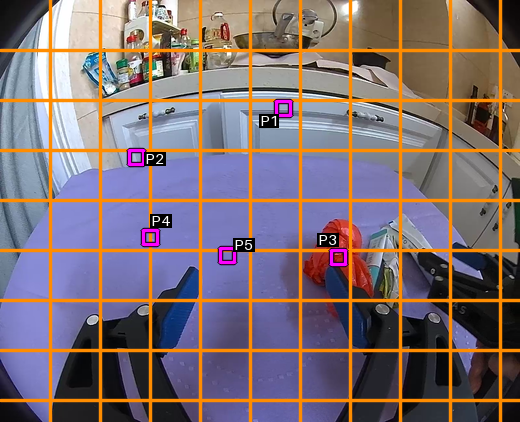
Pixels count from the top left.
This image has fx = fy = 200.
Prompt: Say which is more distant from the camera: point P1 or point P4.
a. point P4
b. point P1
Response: b

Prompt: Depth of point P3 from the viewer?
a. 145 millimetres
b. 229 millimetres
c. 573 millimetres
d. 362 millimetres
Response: a

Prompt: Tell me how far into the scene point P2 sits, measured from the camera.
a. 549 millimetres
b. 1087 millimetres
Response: a

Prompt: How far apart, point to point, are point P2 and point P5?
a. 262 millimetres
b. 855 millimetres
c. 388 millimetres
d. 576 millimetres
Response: d

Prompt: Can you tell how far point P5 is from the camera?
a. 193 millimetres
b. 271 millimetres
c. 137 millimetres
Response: a

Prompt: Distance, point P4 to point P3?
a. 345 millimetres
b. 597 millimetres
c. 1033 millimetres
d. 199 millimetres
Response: d

